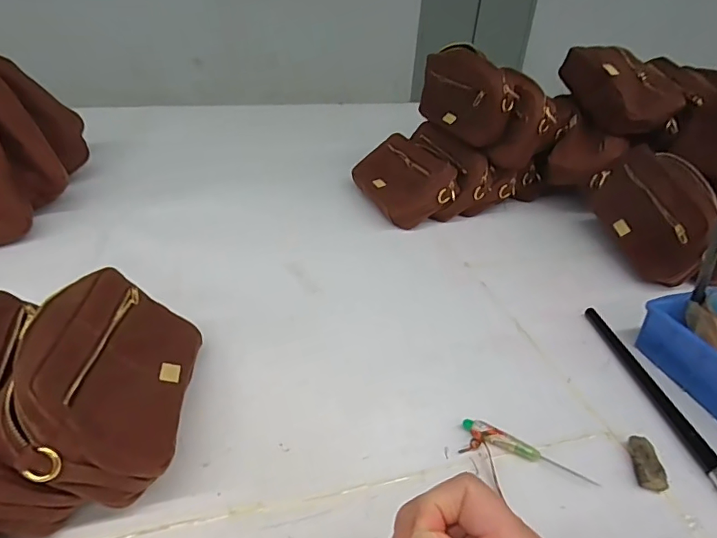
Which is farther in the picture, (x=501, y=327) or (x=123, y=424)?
(x=501, y=327)

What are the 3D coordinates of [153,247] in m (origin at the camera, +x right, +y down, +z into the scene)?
(-0.306, -0.032, 0.731)

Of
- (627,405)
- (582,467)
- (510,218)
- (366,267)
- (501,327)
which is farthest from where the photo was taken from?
(510,218)

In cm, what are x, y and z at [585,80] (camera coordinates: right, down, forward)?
(38.9, -32.3, 83.9)

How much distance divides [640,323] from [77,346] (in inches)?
22.48

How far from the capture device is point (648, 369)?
1.815 feet

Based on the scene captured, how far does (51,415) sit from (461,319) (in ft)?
1.452

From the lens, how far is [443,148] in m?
0.851

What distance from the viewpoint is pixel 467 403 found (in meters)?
0.487

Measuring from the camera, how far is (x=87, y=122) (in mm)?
933

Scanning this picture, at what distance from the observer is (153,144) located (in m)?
0.952

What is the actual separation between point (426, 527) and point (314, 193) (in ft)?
2.386

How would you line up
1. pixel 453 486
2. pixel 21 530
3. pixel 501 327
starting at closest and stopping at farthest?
pixel 453 486
pixel 21 530
pixel 501 327

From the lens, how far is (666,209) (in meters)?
0.663

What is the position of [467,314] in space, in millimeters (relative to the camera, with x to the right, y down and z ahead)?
(139, 58, 622)

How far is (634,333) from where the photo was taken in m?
0.569

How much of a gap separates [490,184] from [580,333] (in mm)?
305

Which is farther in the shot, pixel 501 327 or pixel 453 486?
pixel 501 327

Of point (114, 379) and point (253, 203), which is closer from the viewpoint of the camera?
point (114, 379)

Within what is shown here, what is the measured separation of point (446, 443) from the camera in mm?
443

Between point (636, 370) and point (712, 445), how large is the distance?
10.2 centimetres

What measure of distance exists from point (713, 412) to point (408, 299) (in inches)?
13.50

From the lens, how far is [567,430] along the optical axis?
46.5 cm
